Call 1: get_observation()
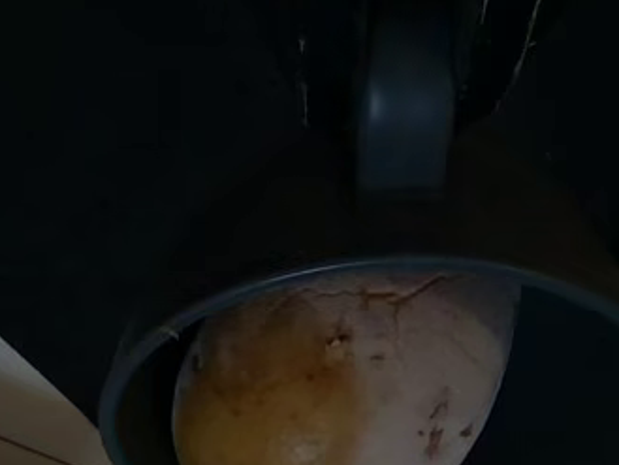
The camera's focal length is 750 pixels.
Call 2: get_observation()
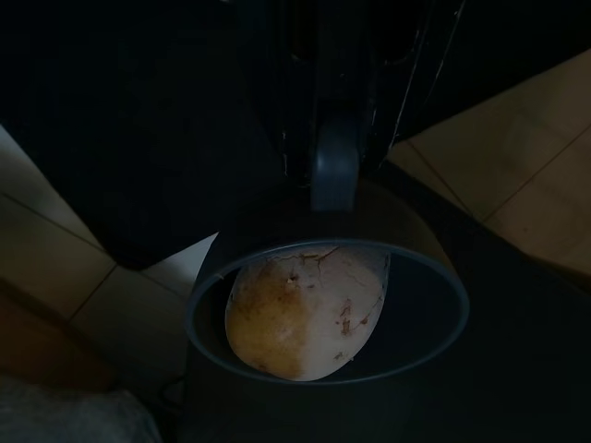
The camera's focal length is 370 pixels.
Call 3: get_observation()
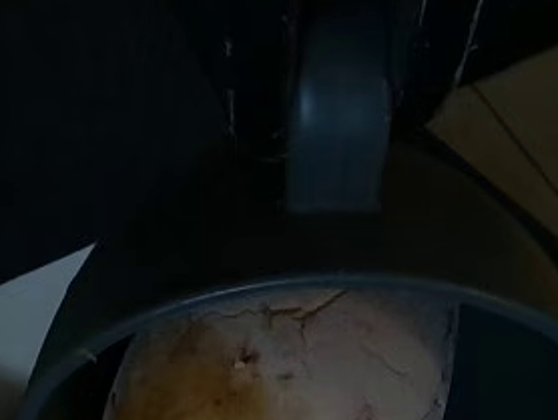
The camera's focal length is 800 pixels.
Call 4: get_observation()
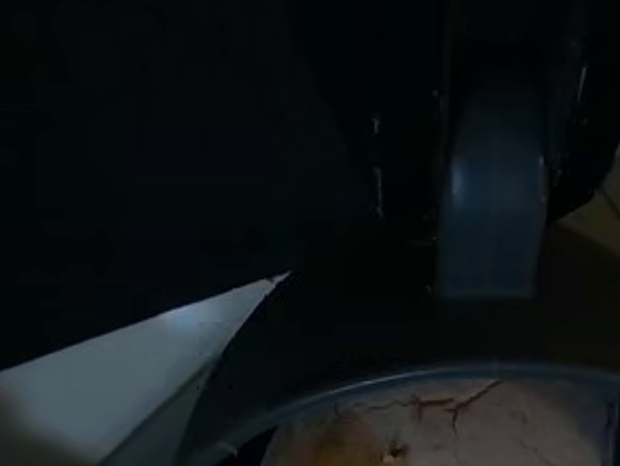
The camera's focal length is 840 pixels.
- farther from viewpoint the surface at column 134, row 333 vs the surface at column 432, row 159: the surface at column 134, row 333
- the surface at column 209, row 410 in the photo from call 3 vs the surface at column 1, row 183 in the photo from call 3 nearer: the surface at column 209, row 410 in the photo from call 3
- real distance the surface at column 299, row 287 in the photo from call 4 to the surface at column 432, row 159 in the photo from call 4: 4.0 centimeters
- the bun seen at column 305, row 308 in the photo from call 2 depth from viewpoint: 11.0 centimeters
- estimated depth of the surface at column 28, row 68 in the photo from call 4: 64.4 centimeters
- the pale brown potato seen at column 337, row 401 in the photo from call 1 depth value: 10.2 centimeters
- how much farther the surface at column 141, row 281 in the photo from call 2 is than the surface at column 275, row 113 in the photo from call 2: 68.8 centimeters
